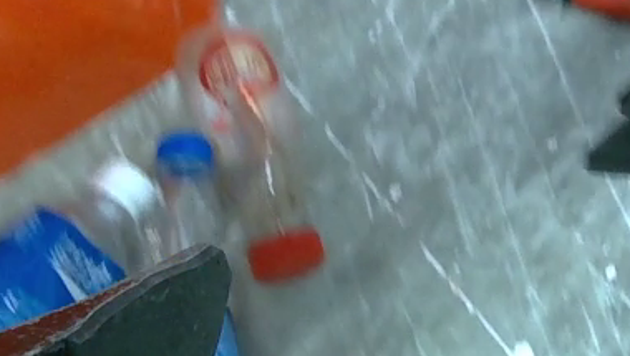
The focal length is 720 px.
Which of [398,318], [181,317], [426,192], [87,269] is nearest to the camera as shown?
[181,317]

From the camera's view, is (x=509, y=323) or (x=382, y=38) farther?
(x=382, y=38)

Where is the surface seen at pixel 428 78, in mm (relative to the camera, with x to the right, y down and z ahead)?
(78, -68, 484)

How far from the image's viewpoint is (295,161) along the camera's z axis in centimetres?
45.6

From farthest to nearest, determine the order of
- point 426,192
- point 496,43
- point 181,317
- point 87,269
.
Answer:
point 496,43 → point 426,192 → point 87,269 → point 181,317

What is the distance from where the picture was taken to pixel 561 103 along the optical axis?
474 millimetres

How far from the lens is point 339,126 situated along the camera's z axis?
1.533 feet

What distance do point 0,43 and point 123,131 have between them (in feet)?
0.333

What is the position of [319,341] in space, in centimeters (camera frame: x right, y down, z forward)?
(0.4, 9.0, 40.2)

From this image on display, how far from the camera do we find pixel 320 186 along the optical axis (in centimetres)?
44.7

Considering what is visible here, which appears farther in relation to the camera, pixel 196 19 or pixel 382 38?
pixel 382 38

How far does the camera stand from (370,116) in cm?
47.0

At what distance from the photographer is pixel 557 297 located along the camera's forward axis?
410mm

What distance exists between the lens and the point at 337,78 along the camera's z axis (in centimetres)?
48.5

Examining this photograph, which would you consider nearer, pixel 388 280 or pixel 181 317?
pixel 181 317

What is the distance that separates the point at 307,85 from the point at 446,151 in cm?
10.2

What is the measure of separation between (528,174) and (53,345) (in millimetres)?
390

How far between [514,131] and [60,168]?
280 mm

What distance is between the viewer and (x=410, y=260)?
0.423 m

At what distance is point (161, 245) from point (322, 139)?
4.63 inches

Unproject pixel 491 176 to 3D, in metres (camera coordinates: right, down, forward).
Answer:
(0.113, -0.001, 0.448)

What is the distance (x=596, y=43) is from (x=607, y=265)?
0.175 meters

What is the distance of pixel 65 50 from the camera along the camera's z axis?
1.347ft
